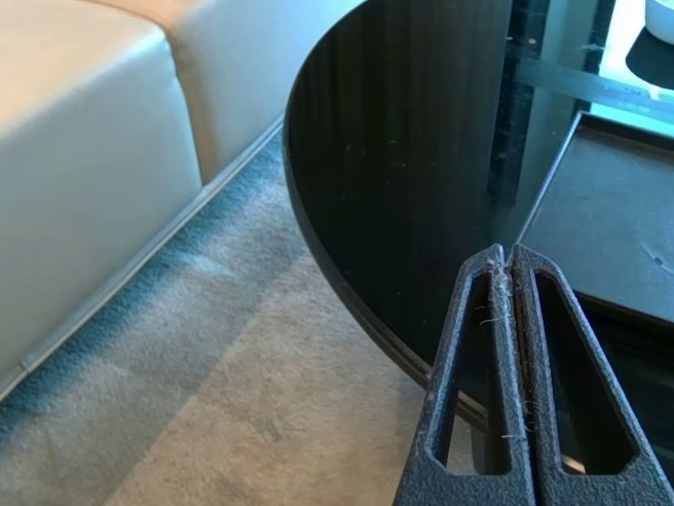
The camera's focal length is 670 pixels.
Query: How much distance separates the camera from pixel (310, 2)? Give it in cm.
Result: 121.2 cm.
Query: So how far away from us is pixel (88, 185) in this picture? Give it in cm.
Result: Estimated at 86.9 cm.
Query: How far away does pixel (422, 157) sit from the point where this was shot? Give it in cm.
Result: Roughly 62.1 cm.
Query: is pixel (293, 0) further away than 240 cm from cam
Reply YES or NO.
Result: NO
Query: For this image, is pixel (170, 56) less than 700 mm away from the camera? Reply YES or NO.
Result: NO
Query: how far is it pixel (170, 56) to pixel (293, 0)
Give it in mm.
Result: It comes to 307 mm.
